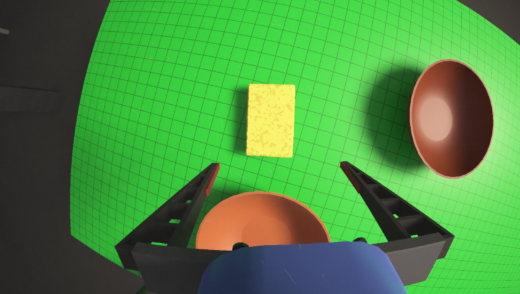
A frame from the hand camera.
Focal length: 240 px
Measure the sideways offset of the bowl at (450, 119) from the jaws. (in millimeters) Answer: Roughly 287 mm right for the bowl at (450, 119).
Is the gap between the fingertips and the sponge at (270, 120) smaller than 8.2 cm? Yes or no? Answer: no
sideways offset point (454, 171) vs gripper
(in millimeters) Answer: Should be 265 mm right.
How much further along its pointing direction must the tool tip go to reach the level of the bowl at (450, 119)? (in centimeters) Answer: Approximately 15.7 cm.
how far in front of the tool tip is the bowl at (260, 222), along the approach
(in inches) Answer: 5.8 in along the approach axis.
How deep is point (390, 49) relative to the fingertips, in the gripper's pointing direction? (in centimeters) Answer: Roughly 19.6 cm ahead of the tips.
